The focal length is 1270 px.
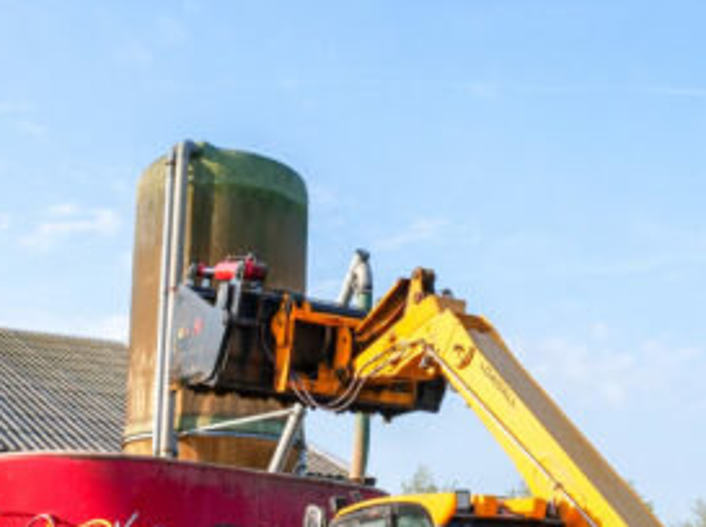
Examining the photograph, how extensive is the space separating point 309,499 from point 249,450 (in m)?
1.90

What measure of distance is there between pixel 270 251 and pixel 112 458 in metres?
3.79

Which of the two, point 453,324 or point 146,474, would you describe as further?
point 146,474

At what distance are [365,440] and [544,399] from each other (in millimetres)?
5213

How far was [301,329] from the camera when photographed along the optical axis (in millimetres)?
7951

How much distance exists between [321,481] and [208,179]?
12.1 ft

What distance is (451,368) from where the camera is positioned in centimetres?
691

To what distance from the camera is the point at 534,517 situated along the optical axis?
613cm

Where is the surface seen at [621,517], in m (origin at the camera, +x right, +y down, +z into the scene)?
(1.25, 1.19, 5.87)

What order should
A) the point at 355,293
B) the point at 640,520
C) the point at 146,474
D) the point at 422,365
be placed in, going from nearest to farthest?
the point at 640,520 < the point at 422,365 < the point at 146,474 < the point at 355,293

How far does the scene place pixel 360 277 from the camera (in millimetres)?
11206

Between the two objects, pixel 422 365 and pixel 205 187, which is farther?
pixel 205 187

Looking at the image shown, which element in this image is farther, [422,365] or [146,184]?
[146,184]

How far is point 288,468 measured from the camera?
38.1 ft

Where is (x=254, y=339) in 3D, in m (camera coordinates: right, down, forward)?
(-0.61, 0.48, 7.90)

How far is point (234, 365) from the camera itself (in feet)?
25.8

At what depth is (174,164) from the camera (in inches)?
488

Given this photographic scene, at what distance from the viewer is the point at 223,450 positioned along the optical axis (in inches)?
456

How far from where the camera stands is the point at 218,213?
12.3m

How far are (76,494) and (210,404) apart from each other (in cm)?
264

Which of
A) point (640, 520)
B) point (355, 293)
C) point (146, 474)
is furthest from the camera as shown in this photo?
point (355, 293)

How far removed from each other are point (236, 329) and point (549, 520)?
8.26 feet

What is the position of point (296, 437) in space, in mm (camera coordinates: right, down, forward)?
(-480, 1473, 10608)
